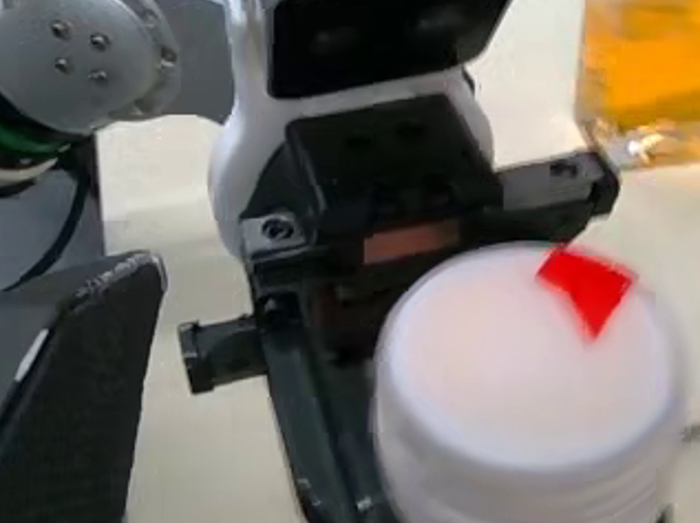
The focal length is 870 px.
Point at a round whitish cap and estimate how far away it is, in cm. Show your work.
Pixel: (528, 396)
Endpoints: (374, 412), (683, 412)
Size in the image = 683 - 374 = 309 px
Real size: about 3.5 cm
Distance from the camera = focal length * real size / size in the image = 870 * 3.5 / 309 = 9.9 cm
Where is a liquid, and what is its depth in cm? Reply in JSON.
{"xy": [679, 67], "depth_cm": 40.5}
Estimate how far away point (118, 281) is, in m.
0.092
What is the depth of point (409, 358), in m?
0.099
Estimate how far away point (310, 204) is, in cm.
15.9
